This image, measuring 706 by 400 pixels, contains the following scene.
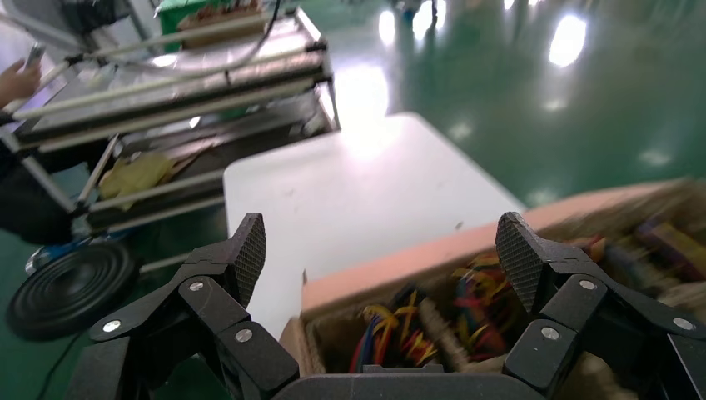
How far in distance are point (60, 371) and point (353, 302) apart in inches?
71.45

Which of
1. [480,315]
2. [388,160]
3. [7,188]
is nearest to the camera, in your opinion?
[480,315]

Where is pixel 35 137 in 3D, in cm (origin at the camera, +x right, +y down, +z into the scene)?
(-108.0, -22.2, 121.2)

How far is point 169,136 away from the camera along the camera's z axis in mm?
1951

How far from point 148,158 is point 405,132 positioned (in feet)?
3.899

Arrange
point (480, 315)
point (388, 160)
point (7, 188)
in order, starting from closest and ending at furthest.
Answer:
point (480, 315) → point (388, 160) → point (7, 188)

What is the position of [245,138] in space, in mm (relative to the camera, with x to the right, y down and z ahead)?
(-553, -321, 1809)

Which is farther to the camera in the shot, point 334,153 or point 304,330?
point 334,153

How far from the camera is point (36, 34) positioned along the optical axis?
180.9 centimetres

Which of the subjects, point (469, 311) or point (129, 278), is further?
point (129, 278)

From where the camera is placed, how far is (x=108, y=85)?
4.437ft

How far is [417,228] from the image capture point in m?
0.736

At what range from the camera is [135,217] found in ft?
4.795

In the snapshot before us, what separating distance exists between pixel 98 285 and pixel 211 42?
4.205 ft

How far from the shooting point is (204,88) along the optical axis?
1262 millimetres

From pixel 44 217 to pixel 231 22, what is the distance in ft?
3.702

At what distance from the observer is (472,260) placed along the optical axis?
0.311m

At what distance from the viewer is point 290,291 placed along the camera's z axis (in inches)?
26.05

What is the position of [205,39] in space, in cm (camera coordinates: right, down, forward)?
(-74.1, -80.4, 177.3)

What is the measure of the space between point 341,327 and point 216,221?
195.5 centimetres

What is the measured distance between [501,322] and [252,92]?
1.207 m

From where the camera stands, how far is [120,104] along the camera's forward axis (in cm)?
125.5

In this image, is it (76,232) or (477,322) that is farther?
(76,232)
